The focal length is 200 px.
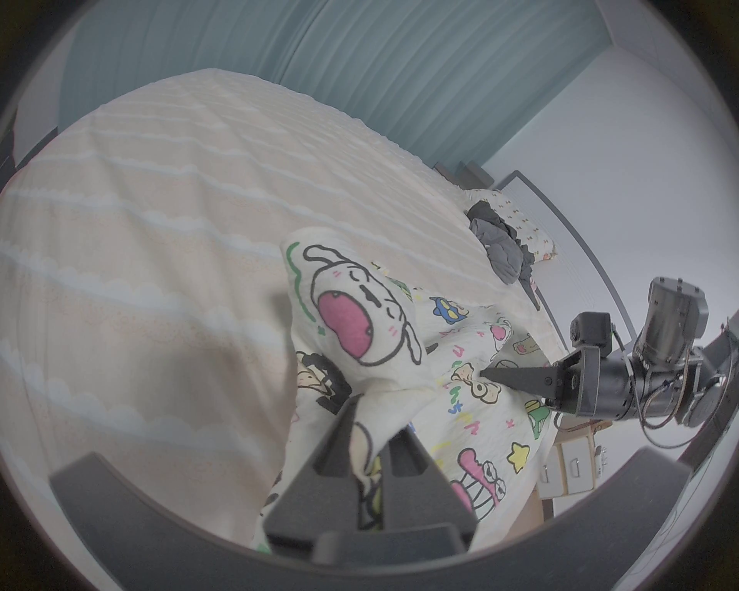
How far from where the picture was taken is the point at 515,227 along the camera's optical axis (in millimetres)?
1056

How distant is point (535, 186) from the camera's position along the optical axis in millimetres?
1083

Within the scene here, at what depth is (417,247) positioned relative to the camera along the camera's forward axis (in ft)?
1.093

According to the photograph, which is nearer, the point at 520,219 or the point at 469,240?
the point at 469,240

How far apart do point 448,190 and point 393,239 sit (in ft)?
2.892

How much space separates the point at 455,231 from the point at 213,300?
1.959 feet

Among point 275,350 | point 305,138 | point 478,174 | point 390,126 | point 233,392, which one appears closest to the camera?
point 233,392

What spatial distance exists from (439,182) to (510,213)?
0.611 meters

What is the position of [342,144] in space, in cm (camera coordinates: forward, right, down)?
(43.7, -6.7, -39.3)

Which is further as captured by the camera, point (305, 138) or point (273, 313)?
point (305, 138)

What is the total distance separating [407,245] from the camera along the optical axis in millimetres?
315

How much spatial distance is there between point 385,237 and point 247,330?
8.86 inches

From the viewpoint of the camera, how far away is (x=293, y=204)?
8.39 inches

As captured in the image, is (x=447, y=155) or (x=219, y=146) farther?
(x=447, y=155)

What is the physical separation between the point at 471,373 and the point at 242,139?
41.9 centimetres

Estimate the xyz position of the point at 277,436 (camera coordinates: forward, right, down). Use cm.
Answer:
(9.8, -5.5, 8.4)

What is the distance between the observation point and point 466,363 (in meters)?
0.142

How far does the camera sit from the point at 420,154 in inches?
51.29

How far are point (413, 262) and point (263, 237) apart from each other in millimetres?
210

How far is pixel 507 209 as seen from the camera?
113.8cm

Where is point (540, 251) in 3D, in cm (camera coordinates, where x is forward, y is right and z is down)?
(96.9, 105.1, -27.3)

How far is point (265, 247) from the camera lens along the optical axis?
165 millimetres

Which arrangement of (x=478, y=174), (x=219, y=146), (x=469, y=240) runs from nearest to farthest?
1. (x=219, y=146)
2. (x=469, y=240)
3. (x=478, y=174)
